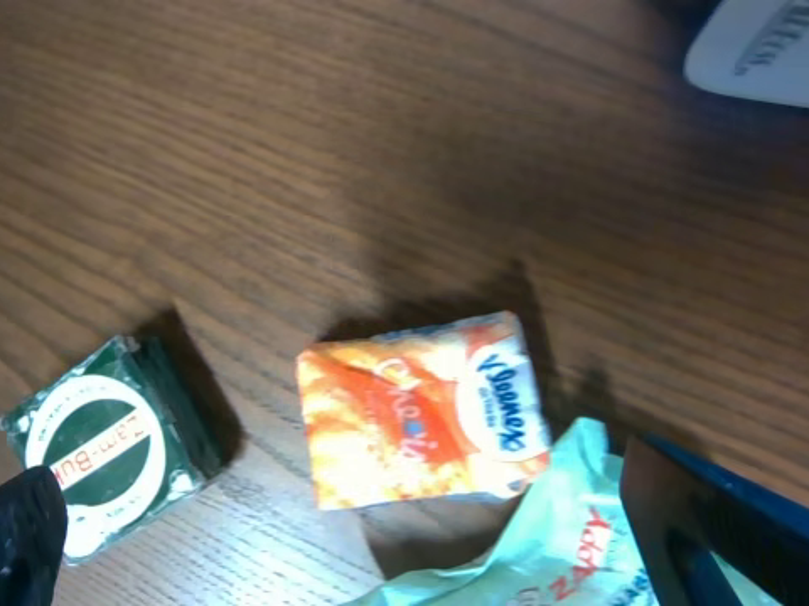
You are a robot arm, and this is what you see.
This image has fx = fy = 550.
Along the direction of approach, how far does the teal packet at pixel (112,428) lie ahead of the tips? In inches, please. 3 inches from the fingertips.
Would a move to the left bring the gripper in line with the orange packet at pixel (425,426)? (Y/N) N
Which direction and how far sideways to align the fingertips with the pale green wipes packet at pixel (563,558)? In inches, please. That's 3 inches right.
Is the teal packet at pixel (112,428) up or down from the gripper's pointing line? It's down in the gripper's frame.
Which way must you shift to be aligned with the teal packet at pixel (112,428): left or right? For the teal packet at pixel (112,428), it's left.
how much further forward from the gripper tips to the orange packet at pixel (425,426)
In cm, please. About 6 centimeters, forward only.
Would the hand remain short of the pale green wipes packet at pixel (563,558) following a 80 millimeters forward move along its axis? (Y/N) N
